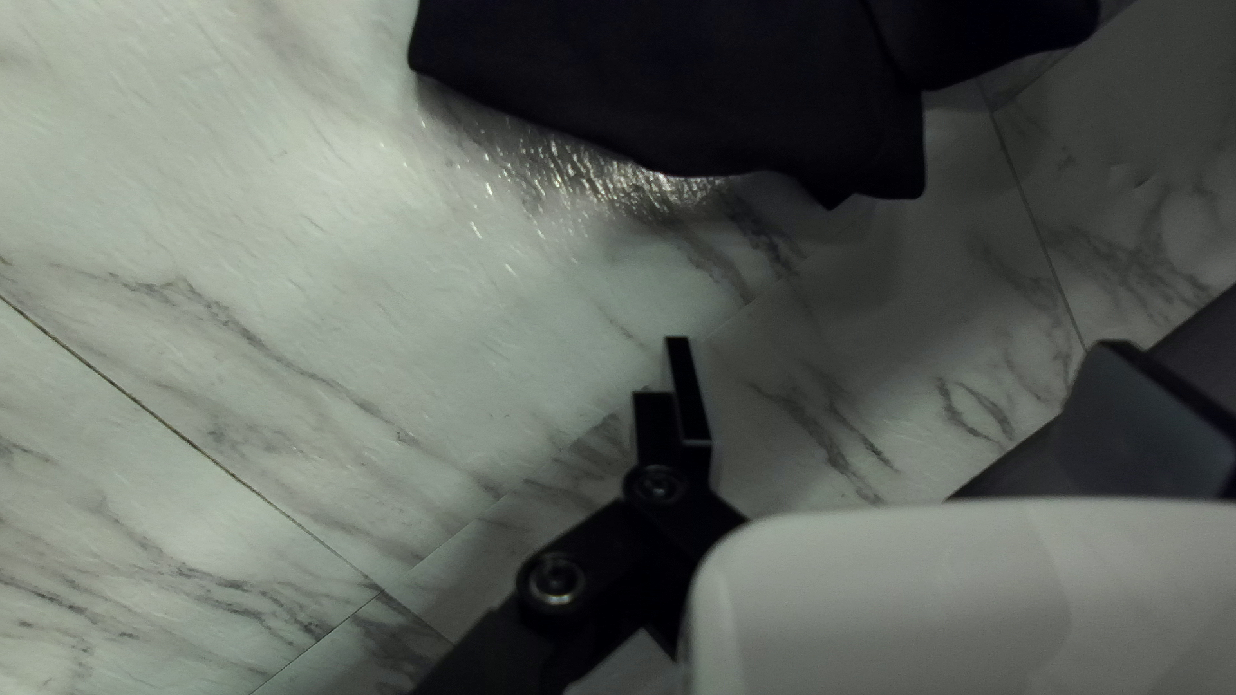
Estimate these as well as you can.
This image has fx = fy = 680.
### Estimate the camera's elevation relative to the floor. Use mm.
roughly 236 mm

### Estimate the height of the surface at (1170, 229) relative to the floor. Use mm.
roughly 0 mm

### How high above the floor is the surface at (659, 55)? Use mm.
roughly 44 mm

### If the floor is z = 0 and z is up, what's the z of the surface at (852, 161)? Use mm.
roughly 46 mm

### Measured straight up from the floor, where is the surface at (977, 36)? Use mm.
roughly 31 mm

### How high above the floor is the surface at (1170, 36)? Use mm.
roughly 0 mm

